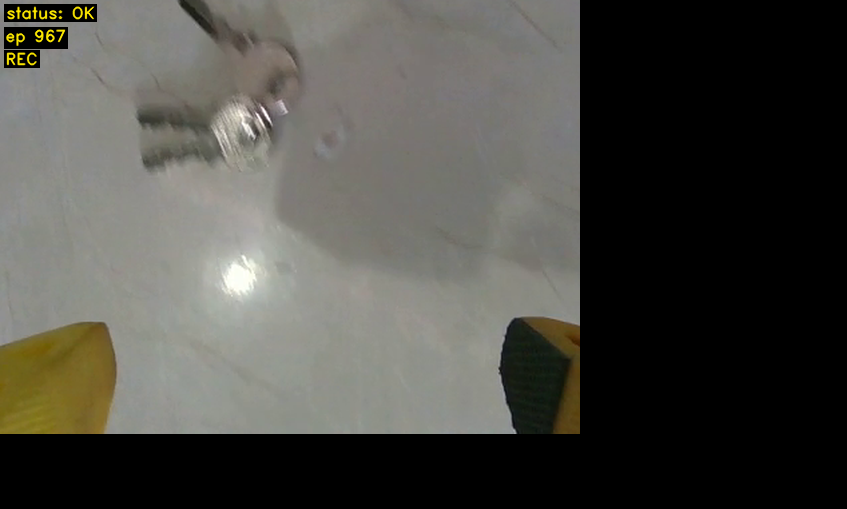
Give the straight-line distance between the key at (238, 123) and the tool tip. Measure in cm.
It's 6.3 centimeters.
